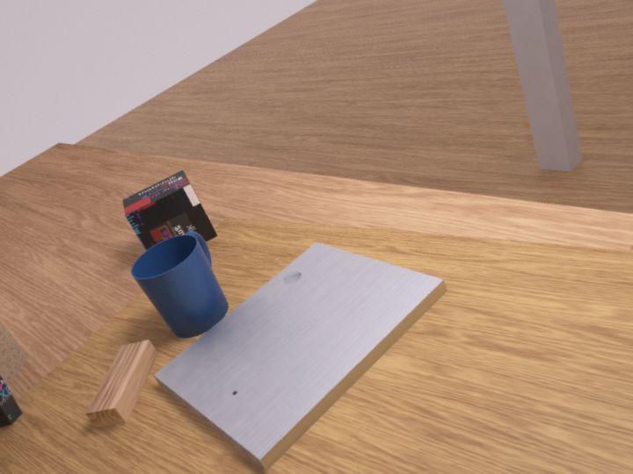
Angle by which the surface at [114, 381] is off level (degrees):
0
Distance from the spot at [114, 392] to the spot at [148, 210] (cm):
26.5
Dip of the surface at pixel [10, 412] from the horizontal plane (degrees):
90
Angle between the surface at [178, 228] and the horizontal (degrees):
90
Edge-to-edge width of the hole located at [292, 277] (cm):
2.0
